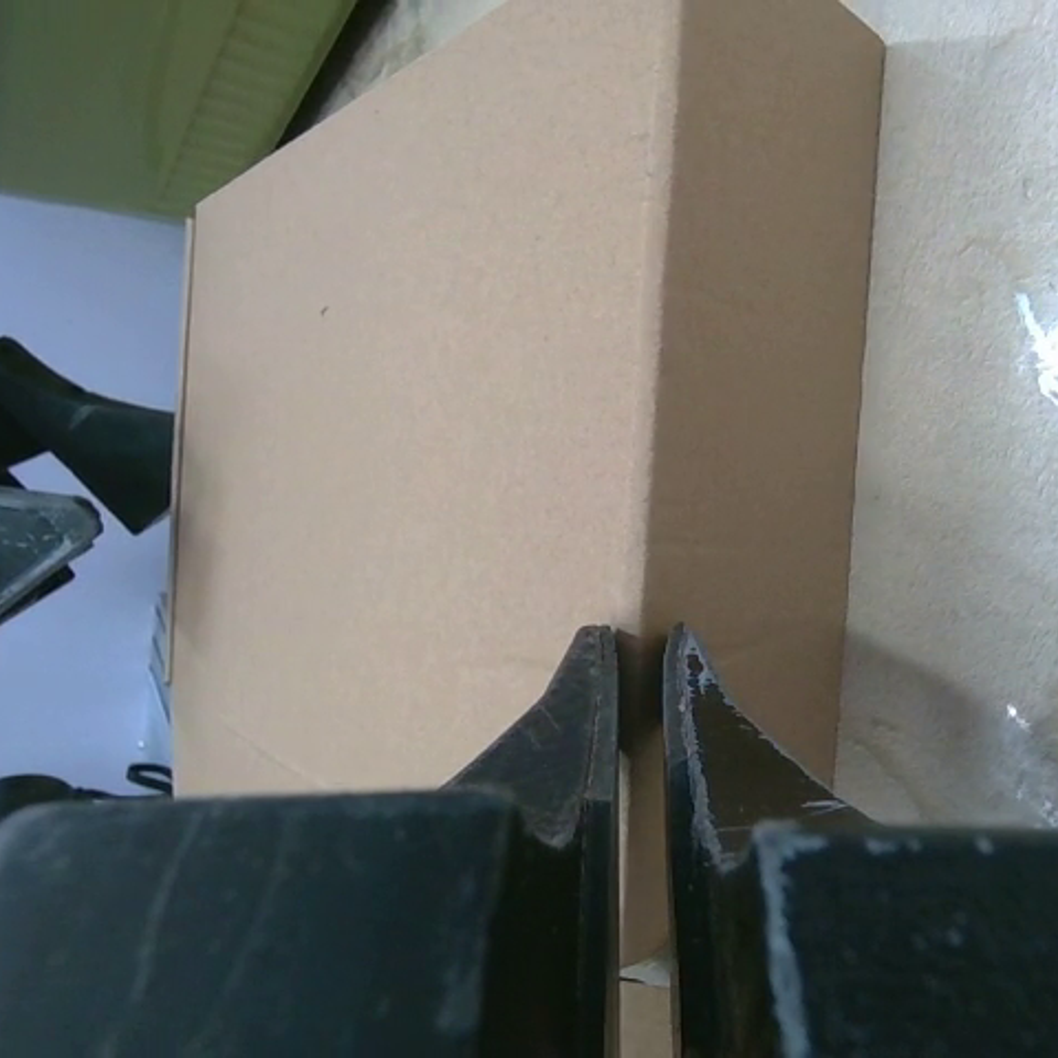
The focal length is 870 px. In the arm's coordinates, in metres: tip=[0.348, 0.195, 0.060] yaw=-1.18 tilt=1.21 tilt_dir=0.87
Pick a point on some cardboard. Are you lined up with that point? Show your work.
Cardboard: at (521, 375)
Going straight down, the gripper lands at: (780, 644)
Error right in the image ≈ -0.021 m
Error up in the image ≈ 0.050 m
Image right, in the arm's axes = (cos(yaw), sin(yaw)) = (cos(-1.18), sin(-1.18)) = (0.381, -0.925)
Image up, in the arm's axes = (-sin(yaw), cos(yaw)) = (0.925, 0.381)
Move = error right × image right + error up × image up = -0.021 × (0.381, -0.925) + 0.050 × (0.925, 0.381) = (0.038, 0.038) m
Target = tip + move = (0.348, 0.195) + (0.038, 0.038) = (0.386, 0.233) m
Distance to move = √(0.038² + 0.038²) = 0.054 m
Lined up (within 0.02 m)? 0.054 ≥ 0.02, so no
